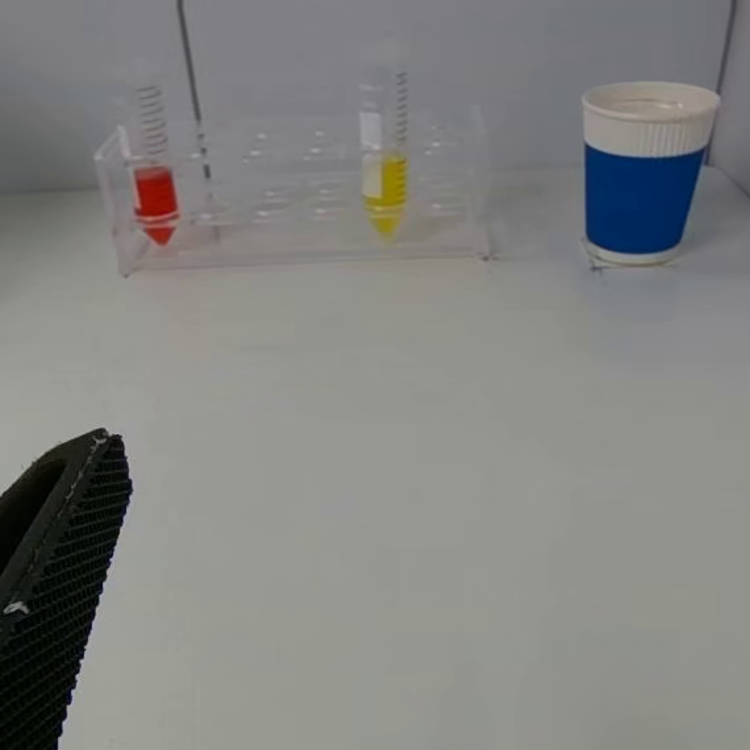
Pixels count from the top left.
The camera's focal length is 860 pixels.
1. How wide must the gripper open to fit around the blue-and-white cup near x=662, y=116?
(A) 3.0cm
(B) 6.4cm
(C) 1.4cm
(B) 6.4cm
